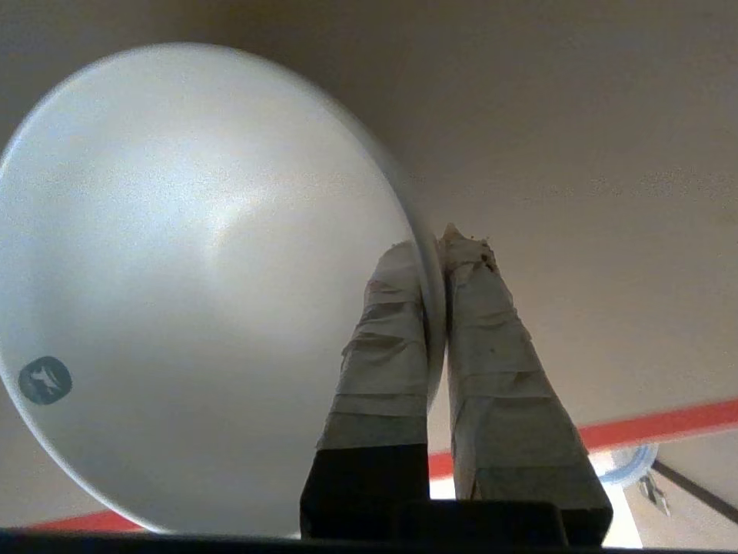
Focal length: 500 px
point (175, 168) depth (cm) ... 15.1
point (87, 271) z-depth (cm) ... 14.8
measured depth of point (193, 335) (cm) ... 16.6
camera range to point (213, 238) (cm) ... 16.6
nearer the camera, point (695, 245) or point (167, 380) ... point (167, 380)
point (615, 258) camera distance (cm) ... 19.2
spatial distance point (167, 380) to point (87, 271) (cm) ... 4.0
